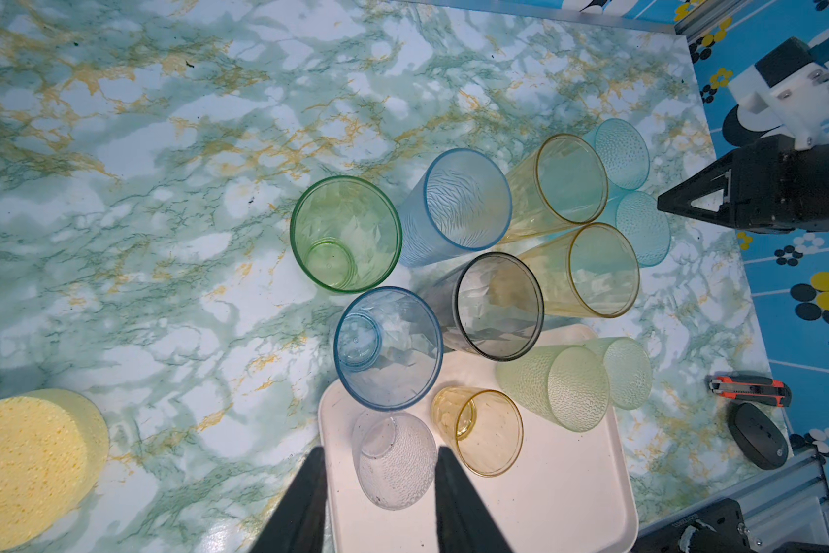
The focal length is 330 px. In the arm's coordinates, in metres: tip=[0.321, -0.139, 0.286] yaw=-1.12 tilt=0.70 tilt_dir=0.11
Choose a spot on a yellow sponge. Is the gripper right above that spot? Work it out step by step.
Yellow sponge: pixel (15, 463)
Spot straight below the gripper: (303, 374)
Error right in the picture ≈ -0.218 m
Error up in the picture ≈ -0.053 m
Picture right, in the arm's axes = (cos(yaw), sin(yaw)) = (cos(-1.12), sin(-1.12)) = (0.436, -0.900)
Picture up, in the arm's axes = (-sin(yaw), cos(yaw)) = (0.900, 0.436)
Move = error right × picture right + error up × picture up = -0.218 × (0.436, -0.900) + (-0.053) × (0.900, 0.436) = (-0.143, 0.173) m
New position = tip + move = (0.321, -0.139) + (-0.143, 0.173) = (0.178, 0.034) m
Distance to move = √((-0.143)² + 0.173²) = 0.224 m
Lined up (within 0.02 m)? 0.224 ≥ 0.02, so no
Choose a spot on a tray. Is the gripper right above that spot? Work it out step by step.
Tray: pixel (560, 503)
Spot straight below the gripper: (303, 374)
Error right in the picture ≈ 0.315 m
Error up in the picture ≈ -0.153 m
Picture right, in the arm's axes = (cos(yaw), sin(yaw)) = (cos(-1.12), sin(-1.12)) = (0.436, -0.900)
Picture up, in the arm's axes = (-sin(yaw), cos(yaw)) = (0.900, 0.436)
Move = error right × picture right + error up × picture up = 0.315 × (0.436, -0.900) + (-0.153) × (0.900, 0.436) = (0.000, -0.350) m
New position = tip + move = (0.321, -0.139) + (0.000, -0.350) = (0.321, -0.489) m
Distance to move = √(0.000² + (-0.350)²) = 0.350 m
Lined up (within 0.02 m)? 0.350 ≥ 0.02, so no
